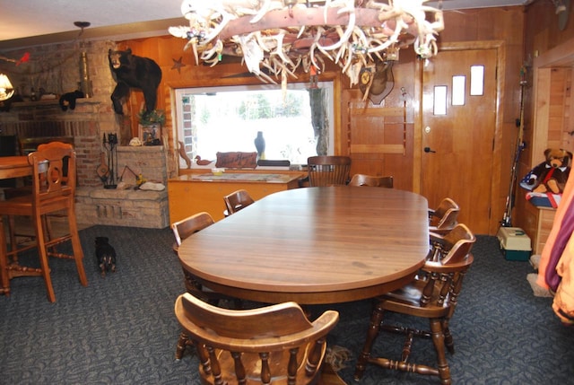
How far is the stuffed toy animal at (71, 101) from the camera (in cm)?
573.8
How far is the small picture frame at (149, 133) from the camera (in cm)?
566.4
